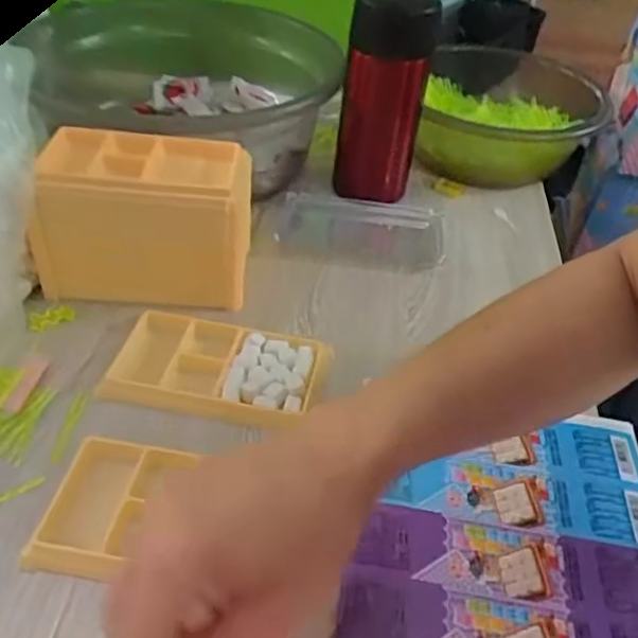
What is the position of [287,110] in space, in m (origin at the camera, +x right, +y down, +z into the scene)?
(-0.025, -0.166, 0.505)

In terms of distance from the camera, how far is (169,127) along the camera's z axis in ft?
1.58

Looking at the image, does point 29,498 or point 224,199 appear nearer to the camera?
point 29,498

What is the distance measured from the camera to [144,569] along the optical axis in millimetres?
230

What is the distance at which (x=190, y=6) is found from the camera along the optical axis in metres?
0.67

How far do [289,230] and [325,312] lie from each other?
15.8cm

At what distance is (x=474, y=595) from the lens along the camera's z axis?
0.31m

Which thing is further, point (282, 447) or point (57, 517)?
point (57, 517)

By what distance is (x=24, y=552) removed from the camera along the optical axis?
0.31 metres

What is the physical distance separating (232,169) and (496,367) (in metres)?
0.26

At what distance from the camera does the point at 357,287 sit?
499 mm

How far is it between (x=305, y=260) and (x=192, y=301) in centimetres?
10.6

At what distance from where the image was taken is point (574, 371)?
31.8 centimetres

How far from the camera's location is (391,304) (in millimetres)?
485

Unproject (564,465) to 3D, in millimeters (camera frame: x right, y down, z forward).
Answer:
(146, 88, 377)

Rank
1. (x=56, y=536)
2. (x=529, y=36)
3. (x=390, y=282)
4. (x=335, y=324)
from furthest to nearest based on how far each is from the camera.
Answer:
(x=529, y=36) > (x=390, y=282) > (x=335, y=324) > (x=56, y=536)

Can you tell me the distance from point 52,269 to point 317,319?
0.623ft

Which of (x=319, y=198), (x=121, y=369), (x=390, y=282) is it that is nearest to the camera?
(x=121, y=369)

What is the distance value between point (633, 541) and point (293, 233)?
1.244ft

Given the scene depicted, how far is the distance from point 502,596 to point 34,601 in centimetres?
22.8

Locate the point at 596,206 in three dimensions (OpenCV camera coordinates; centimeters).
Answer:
(30.8, -12.5, 70.1)

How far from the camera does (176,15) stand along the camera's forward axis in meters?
0.69

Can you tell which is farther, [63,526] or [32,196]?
[32,196]
